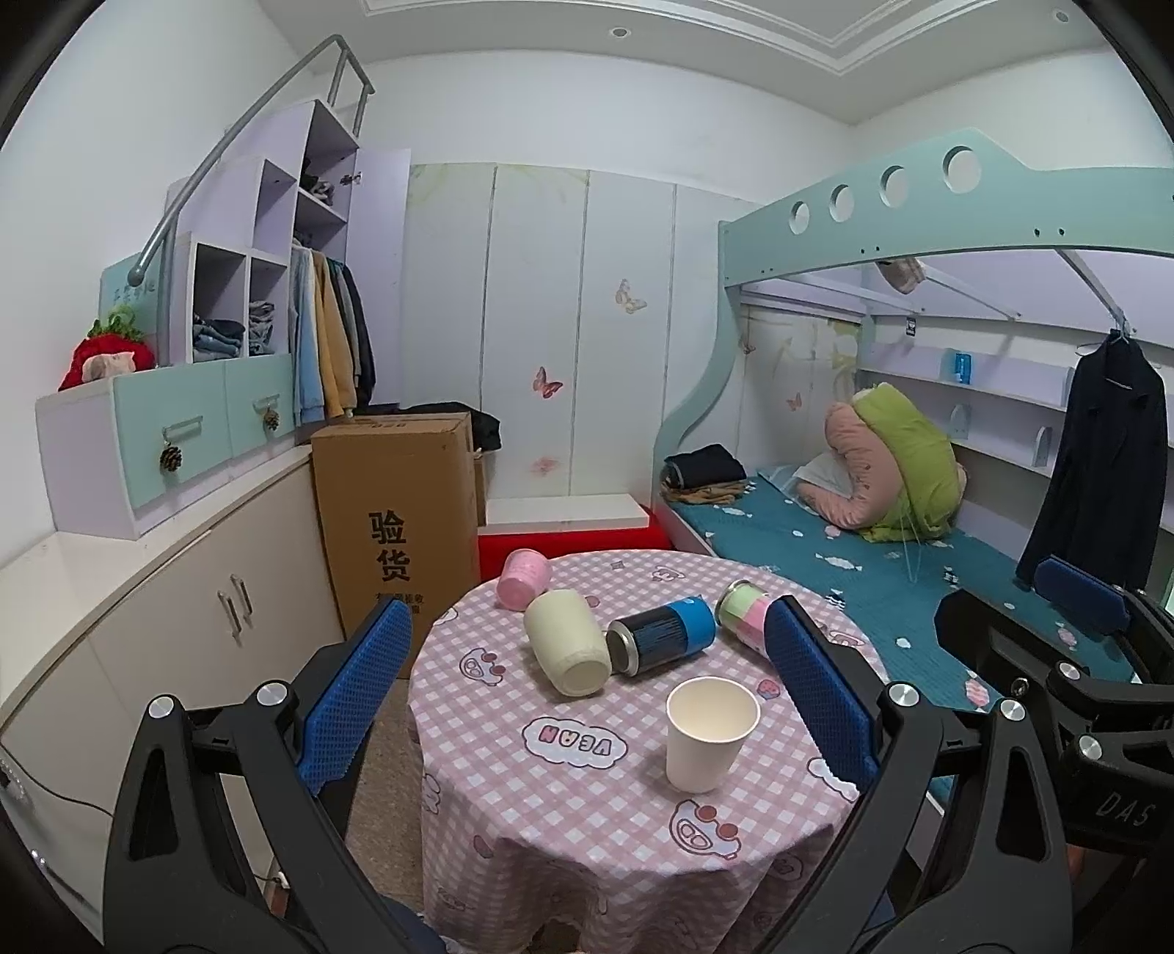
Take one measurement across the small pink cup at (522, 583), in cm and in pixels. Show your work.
Physical span ≈ 8.7 cm
Opposite edges: (513, 610), (535, 550)
Span in pixels = √((535 − 513)² + (610 − 550)²) = 64 px
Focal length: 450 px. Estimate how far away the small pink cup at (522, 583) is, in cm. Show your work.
Distance from the camera = focal length × physical span / span in pixels = 450 × 8.7 / 64 = 61.2 cm
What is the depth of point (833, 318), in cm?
198.7
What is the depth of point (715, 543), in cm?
146.0
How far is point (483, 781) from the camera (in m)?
0.31
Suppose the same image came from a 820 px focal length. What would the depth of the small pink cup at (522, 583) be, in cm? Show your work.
Distance from the camera = focal length × physical span / span in pixels = 820 × 8.7 / 64 = 111.5 cm
